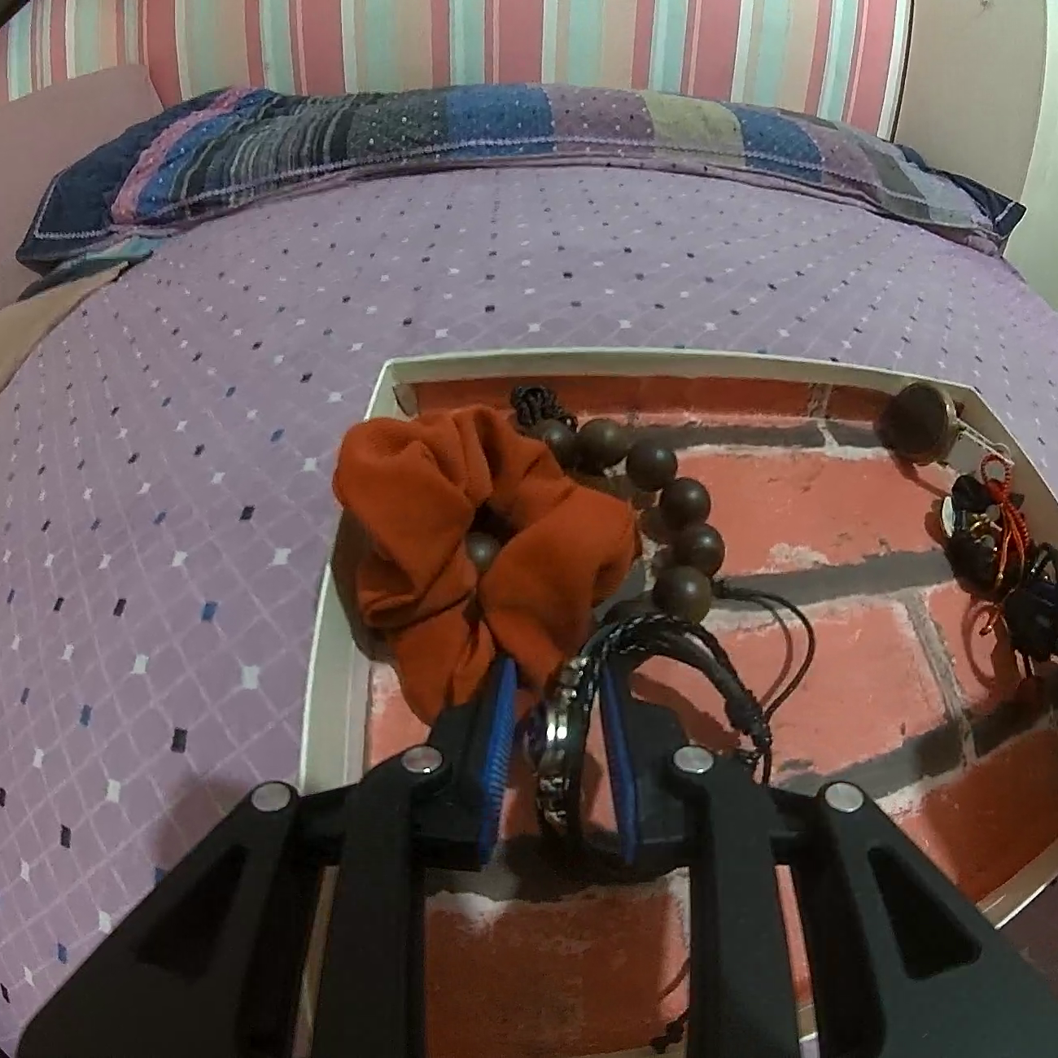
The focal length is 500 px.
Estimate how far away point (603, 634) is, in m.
0.119
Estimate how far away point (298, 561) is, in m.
0.171
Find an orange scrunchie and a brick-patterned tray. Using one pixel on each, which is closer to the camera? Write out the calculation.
Orange scrunchie: pixel (414, 483), depth ≈ 11.2 cm
Brick-patterned tray: pixel (911, 706), depth ≈ 13.7 cm
Depths: 11.2 < 13.7
Answer: orange scrunchie
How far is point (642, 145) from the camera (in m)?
0.610
